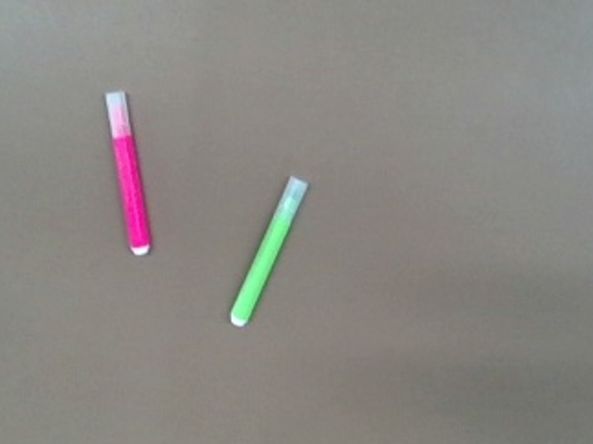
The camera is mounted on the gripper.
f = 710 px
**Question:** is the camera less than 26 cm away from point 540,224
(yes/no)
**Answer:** no

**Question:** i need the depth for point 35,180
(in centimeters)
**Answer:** 57.5 cm

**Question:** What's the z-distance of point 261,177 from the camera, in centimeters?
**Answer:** 58.4 cm

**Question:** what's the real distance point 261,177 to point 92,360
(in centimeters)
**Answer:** 21.7 cm

